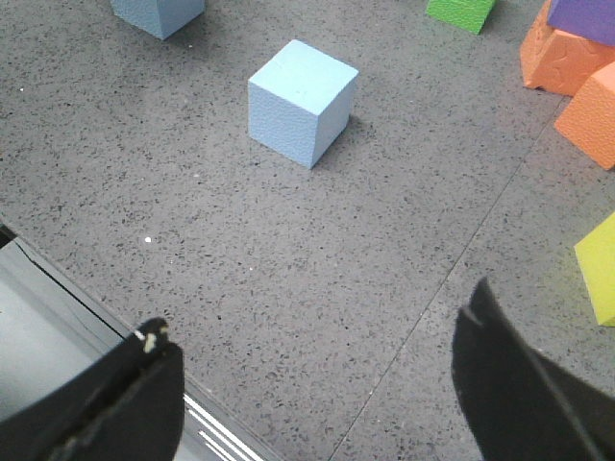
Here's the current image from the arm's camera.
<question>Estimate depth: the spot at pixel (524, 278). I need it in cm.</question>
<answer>about 33.7 cm</answer>
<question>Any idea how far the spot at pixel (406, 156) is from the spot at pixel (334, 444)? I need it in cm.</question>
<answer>about 22.7 cm</answer>
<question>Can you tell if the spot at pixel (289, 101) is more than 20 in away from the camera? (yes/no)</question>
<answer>no</answer>
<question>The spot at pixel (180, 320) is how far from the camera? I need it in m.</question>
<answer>about 0.297 m</answer>
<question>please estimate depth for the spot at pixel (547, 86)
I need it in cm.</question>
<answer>about 44.7 cm</answer>
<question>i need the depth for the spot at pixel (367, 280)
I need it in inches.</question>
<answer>about 12.7 in</answer>
